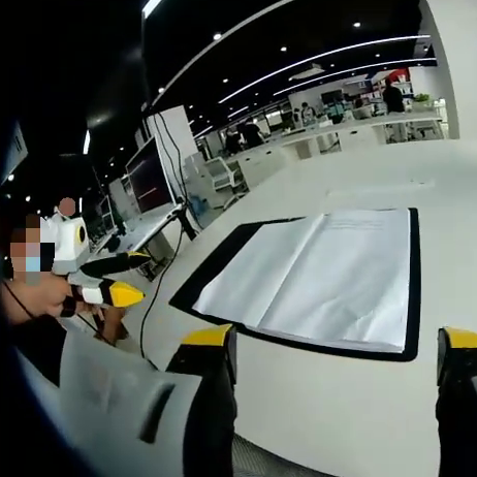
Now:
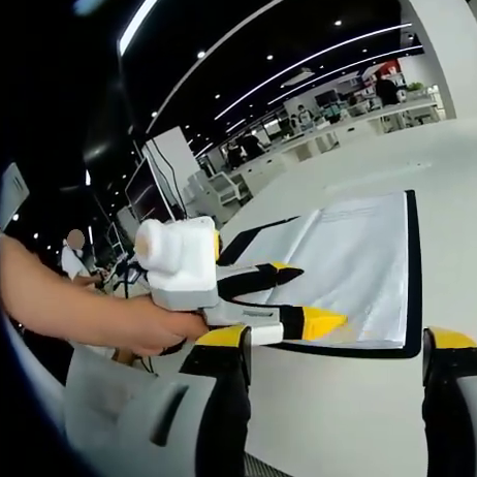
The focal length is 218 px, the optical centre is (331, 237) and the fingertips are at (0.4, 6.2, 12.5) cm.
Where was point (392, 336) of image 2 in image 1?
[394, 340]
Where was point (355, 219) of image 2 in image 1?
[361, 230]
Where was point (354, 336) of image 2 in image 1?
[357, 338]
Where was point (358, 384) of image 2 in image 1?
[361, 380]
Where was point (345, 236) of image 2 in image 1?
[351, 246]
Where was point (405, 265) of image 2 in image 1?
[406, 278]
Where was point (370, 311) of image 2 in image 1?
[373, 317]
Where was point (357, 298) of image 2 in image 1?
[361, 305]
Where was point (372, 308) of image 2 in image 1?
[375, 314]
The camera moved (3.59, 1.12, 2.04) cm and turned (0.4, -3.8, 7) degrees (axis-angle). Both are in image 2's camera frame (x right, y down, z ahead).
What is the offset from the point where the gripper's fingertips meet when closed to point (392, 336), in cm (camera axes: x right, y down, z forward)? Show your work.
Same point in image 1: (394, 340)
Lens distortion: too large to triangulate
Depth by eye ≈ 17.4 cm
Right of the camera ≈ 5.4 cm
Down from the camera ≈ 8.8 cm
Offset = (right, down, depth) - fingertips = (5.4, 8.8, 17.4) - (0.4, 6.2, 12.5) = (5.0, 2.6, 4.9) cm
Between the fingers? no
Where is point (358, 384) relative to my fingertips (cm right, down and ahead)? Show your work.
Same point in image 1: (361, 380)
Lens distortion: too large to triangulate
Depth by eye ≈ 15.8 cm
Right of the camera ≈ 2.3 cm
Down from the camera ≈ 12.9 cm
Offset = (right, down, depth) - fingertips = (2.3, 12.9, 15.8) - (0.4, 6.2, 12.5) = (1.9, 6.7, 3.3) cm
Between the fingers? no
